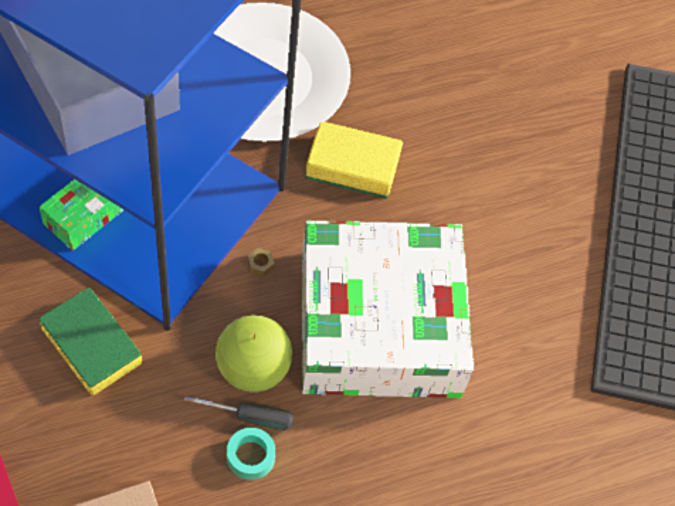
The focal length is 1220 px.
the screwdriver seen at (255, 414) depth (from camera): 121 centimeters
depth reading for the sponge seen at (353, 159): 136 centimeters
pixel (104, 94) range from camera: 108 centimeters
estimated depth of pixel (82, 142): 112 centimeters
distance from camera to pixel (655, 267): 134 centimeters
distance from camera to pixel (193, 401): 122 centimeters
